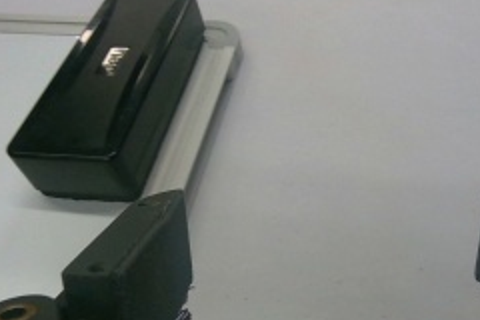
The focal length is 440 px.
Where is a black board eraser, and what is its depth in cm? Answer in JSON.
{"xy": [85, 147], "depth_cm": 17.4}
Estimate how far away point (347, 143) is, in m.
0.221
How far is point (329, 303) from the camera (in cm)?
17.4
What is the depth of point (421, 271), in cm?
18.0
